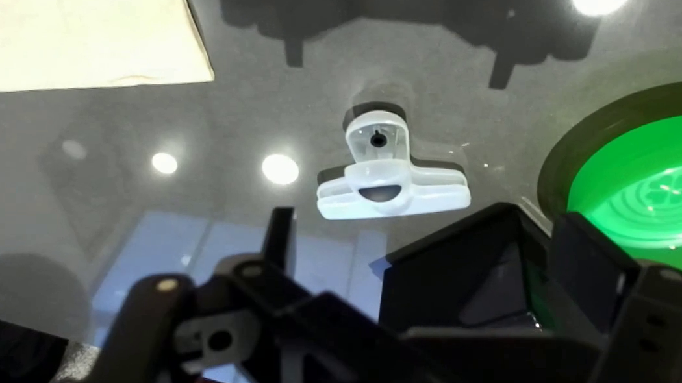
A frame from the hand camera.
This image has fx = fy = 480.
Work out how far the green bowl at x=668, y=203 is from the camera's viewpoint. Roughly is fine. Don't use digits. Two hundred forty-nine millimetres
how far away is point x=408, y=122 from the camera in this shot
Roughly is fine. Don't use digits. Two hundred fifty-one millimetres
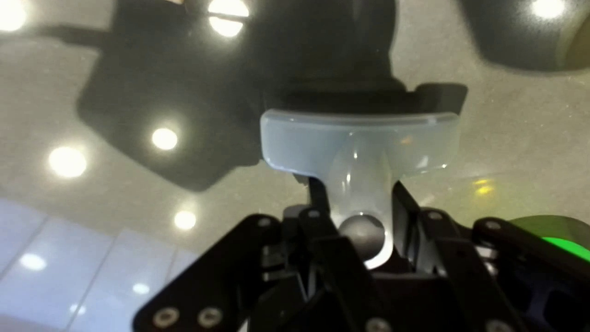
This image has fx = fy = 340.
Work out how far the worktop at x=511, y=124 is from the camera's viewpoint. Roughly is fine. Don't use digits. One hundred seventy-six millimetres
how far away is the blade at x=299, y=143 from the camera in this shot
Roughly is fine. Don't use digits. One hundred fifty-three millimetres
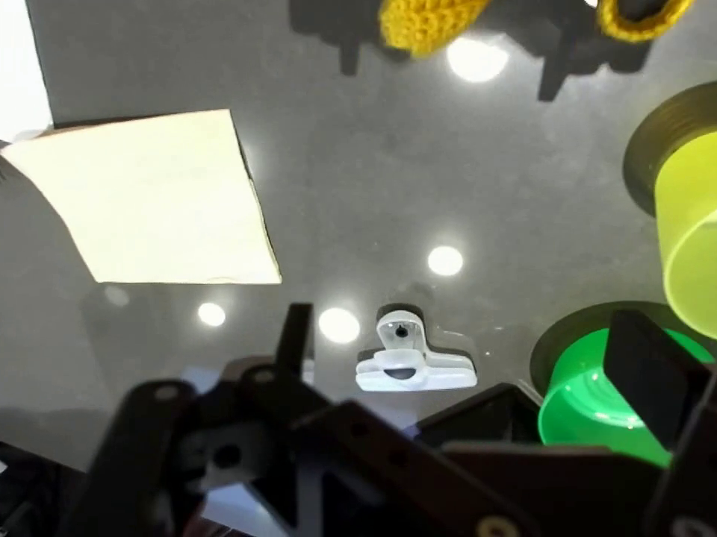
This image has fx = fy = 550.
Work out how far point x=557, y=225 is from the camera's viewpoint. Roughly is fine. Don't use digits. Three hundred twelve millimetres
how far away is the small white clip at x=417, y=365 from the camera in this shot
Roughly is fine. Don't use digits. Three hundred fifty-six millimetres
